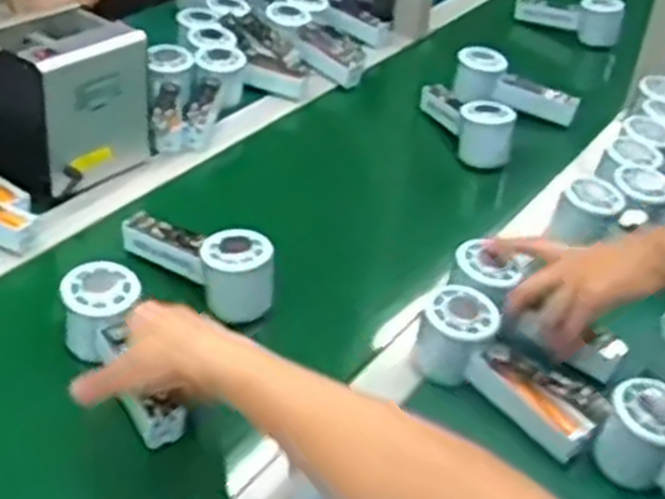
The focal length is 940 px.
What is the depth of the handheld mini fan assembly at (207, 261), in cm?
80.7
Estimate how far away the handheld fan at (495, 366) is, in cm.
70.5
